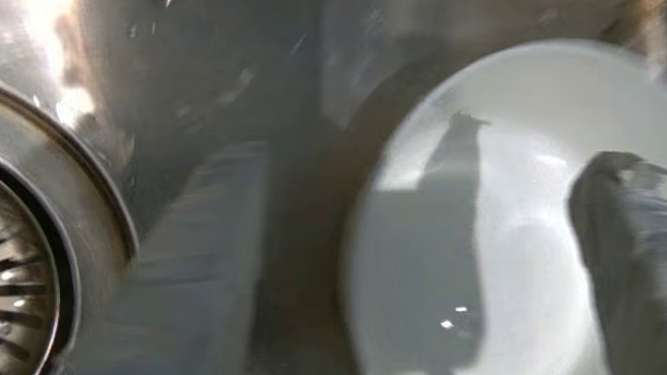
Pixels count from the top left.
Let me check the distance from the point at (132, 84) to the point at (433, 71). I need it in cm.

9.2 cm

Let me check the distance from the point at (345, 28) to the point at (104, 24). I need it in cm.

6.9 cm

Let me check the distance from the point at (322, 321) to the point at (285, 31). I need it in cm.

8.7 cm

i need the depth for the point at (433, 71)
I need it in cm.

20.5 cm

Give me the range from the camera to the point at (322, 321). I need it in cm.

18.6 cm

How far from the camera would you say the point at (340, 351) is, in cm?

19.2 cm

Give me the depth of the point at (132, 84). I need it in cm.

18.0 cm

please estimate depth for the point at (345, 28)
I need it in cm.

19.6 cm

